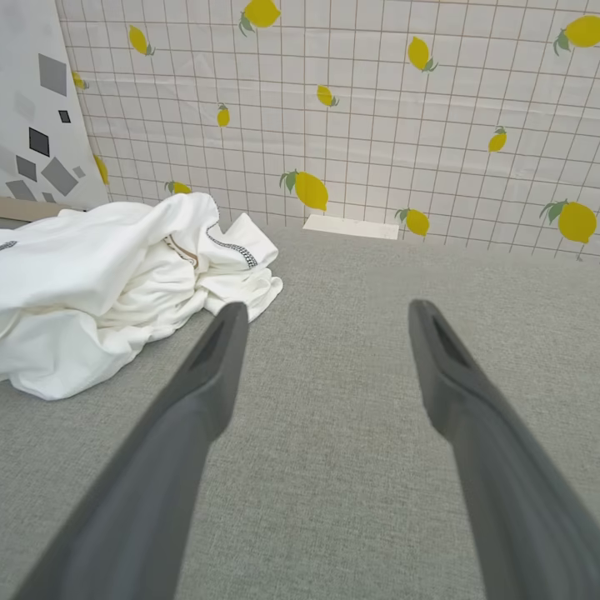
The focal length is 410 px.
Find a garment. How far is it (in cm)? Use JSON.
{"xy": [64, 287], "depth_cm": 24.3}
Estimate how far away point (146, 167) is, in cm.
102.5
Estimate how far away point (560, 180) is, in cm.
81.5
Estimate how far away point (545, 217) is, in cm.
86.1
